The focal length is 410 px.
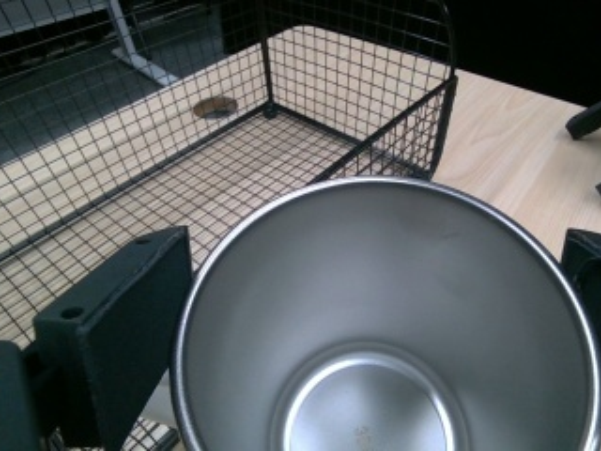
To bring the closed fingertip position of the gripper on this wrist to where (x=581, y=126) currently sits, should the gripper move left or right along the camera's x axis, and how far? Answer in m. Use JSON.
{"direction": "right", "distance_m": 0.261}

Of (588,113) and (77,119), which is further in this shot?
(77,119)

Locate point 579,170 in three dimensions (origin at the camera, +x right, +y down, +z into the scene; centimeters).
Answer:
(26.4, -5.3, 36.0)

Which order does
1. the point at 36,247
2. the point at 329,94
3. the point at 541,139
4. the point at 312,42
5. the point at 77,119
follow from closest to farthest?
the point at 36,247, the point at 541,139, the point at 329,94, the point at 312,42, the point at 77,119

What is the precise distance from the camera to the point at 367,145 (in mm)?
231

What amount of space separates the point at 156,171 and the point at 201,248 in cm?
11.5

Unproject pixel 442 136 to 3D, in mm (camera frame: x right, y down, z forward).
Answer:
(117, -73, 325)

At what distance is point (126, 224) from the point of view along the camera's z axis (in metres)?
0.340

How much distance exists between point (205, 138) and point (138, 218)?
0.116 m

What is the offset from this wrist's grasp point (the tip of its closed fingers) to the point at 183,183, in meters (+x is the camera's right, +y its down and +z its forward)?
(-0.124, -0.045, 0.262)

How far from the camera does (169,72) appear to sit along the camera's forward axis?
1.954m

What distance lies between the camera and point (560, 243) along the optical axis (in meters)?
0.298

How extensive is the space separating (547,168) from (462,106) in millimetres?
127

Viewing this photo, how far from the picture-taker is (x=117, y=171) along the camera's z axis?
0.395m

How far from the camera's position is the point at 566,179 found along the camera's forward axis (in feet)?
1.151

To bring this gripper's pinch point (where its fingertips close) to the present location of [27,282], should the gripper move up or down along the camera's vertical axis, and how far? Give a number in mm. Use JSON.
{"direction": "down", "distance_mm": 33}

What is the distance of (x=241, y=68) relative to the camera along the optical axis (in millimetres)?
538

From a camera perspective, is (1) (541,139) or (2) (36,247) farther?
(1) (541,139)

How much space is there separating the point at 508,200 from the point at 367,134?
0.154 m

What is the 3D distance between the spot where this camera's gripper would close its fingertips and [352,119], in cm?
35.2

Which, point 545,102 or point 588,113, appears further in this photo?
point 545,102

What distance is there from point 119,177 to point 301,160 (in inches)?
6.53

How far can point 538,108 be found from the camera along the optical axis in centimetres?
43.9

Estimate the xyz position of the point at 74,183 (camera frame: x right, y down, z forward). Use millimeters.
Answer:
(-203, -38, 388)

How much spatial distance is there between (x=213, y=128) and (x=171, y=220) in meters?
0.140

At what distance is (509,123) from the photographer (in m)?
0.421

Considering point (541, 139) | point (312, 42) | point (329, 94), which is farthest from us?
point (312, 42)
